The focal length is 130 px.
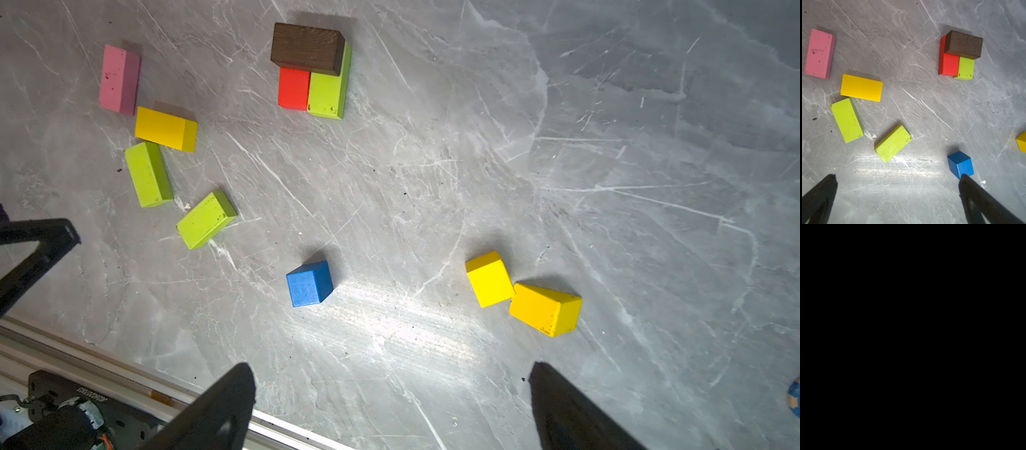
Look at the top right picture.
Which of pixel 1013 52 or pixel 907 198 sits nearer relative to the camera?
pixel 907 198

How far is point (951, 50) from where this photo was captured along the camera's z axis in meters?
0.209

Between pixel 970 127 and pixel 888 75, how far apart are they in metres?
0.188

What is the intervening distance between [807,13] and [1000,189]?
0.476 meters

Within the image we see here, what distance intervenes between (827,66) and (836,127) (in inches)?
3.54

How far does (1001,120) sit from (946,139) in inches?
5.09

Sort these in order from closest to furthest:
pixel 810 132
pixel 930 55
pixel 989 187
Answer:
1. pixel 810 132
2. pixel 930 55
3. pixel 989 187

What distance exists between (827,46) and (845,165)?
0.577 ft

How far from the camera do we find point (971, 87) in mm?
261

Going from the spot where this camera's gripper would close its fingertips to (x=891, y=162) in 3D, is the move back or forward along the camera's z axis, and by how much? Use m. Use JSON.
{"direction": "forward", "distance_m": 0.130}

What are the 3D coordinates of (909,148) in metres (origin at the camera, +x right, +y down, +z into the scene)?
(-0.009, 0.062, 0.233)

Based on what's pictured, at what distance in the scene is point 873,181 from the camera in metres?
0.217

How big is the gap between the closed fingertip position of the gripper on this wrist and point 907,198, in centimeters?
18.0

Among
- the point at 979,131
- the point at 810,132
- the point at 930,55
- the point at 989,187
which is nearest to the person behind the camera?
the point at 810,132

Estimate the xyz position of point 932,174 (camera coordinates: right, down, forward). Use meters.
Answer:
(0.034, 0.112, 0.252)

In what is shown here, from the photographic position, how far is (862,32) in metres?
0.191

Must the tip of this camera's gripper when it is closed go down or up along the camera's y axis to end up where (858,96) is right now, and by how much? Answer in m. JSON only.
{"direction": "up", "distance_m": 0.071}

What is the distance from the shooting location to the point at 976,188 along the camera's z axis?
84 mm

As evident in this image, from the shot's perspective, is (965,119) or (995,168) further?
(995,168)

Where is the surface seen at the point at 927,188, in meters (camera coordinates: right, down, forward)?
(0.024, 0.138, 0.251)

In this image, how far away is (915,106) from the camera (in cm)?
22.9

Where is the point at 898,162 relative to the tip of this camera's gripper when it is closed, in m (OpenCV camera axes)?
(-0.017, 0.036, 0.134)

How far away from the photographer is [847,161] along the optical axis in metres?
0.201

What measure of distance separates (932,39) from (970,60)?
0.076 metres

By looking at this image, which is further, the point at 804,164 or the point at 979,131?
the point at 979,131

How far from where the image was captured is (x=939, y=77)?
0.238m

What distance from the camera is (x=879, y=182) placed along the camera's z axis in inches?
8.68
